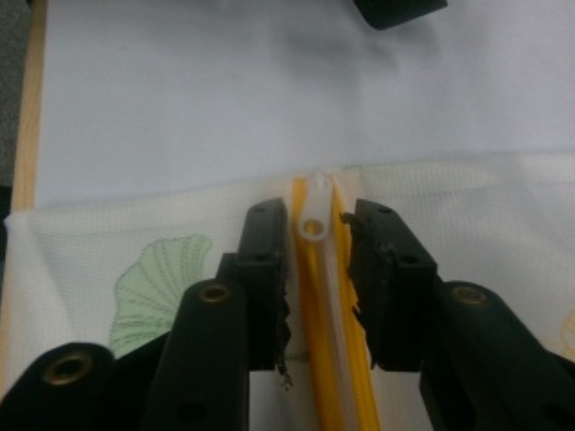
point (389, 38)-the yellow zipper seen at (331, 358) closer to camera ... yellow zipper seen at (331, 358)
sensor-to-point (53, 338) distance (centimeters) ... 11.3
est. distance the yellow zipper seen at (331, 358) to point (128, 133) (centimeters) ... 9.9
estimated depth of point (266, 300) (centimeters) ... 7.5
measured depth of point (329, 207) (centimeters) ... 10.5
front-most of point (128, 133), point (442, 270) ... point (442, 270)
point (162, 284) distance from lens (centimeters) ... 11.8
point (53, 338) / point (442, 270) distance (centimeters) ... 11.3
